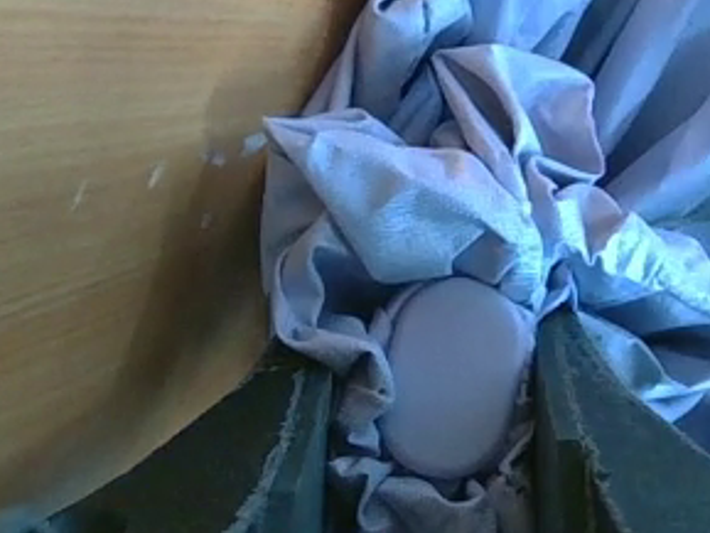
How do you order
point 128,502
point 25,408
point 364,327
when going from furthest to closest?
point 364,327, point 25,408, point 128,502

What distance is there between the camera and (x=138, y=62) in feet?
0.318

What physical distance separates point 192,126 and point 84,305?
23mm

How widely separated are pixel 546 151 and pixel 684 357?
0.035m

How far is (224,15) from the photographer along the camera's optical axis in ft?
0.363

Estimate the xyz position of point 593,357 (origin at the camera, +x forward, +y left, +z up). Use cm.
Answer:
(11.7, -2.6, -1.0)

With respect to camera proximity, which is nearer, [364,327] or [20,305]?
[20,305]

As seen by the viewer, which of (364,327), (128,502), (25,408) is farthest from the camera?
(364,327)

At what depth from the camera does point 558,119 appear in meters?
0.143

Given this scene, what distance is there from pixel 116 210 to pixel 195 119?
0.59 inches

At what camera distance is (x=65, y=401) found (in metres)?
0.107

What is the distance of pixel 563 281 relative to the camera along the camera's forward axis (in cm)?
13.2

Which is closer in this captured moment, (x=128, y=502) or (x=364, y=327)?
(x=128, y=502)

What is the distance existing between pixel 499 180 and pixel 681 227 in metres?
0.045

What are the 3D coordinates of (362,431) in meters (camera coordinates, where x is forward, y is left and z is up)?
(0.123, -0.001, -0.019)

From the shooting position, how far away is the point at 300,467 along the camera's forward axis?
90mm

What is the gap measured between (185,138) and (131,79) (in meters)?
0.016

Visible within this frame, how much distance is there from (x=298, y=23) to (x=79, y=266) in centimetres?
4.8

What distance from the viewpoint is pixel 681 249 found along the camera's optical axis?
14.5 cm

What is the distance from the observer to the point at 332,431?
0.375 ft

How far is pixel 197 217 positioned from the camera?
124mm

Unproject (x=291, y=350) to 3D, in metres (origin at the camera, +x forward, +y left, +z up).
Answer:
(0.120, 0.007, -0.009)
